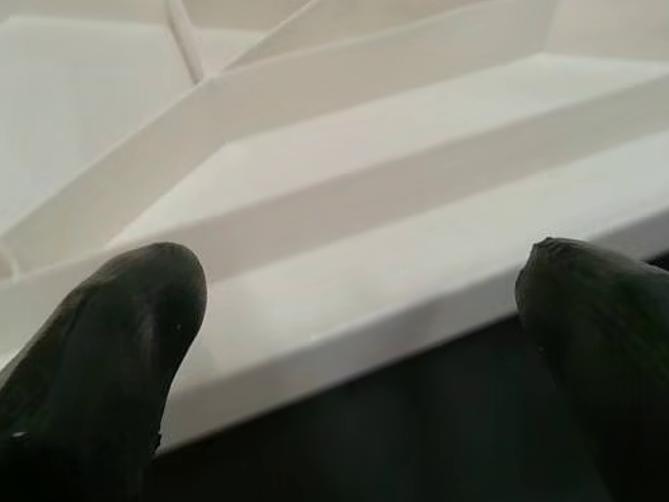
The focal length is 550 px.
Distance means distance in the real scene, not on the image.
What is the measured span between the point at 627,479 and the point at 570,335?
22 mm

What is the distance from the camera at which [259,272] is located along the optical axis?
0.480 ft

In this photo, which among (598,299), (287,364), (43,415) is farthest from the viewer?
(287,364)

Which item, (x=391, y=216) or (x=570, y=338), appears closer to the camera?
(x=570, y=338)

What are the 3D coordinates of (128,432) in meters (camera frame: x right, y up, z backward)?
(-0.026, -0.023, -0.069)

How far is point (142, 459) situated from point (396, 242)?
0.315 feet

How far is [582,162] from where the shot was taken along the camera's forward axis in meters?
0.170

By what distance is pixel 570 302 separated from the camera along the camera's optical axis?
0.086 metres

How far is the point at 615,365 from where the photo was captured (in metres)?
0.074

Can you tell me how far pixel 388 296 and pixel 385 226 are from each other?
0.024 meters

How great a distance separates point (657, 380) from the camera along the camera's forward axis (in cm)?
6.6

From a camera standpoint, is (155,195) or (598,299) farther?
(155,195)

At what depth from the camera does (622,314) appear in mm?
73

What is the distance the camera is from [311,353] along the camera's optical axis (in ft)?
0.419

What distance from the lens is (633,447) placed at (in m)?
0.071

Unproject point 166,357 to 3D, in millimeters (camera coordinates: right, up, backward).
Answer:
(-25, -16, -82)

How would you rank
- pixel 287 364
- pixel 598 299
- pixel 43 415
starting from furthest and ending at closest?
pixel 287 364 → pixel 598 299 → pixel 43 415

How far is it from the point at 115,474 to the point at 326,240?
0.094 metres

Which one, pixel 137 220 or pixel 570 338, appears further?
pixel 137 220

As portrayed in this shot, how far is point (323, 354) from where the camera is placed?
13.0 centimetres

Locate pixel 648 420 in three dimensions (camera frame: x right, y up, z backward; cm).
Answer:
(3.8, -2.1, -6.8)
